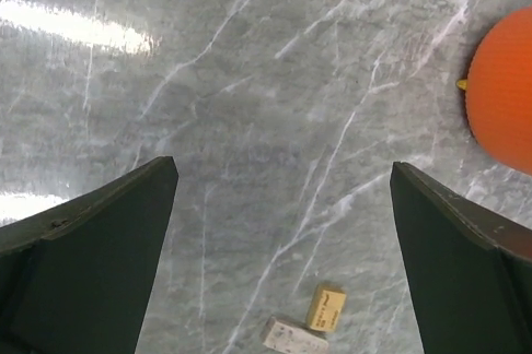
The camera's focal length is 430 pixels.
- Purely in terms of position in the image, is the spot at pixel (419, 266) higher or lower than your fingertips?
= lower
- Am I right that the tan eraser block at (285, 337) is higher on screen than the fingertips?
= no
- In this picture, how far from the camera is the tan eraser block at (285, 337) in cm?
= 32.7
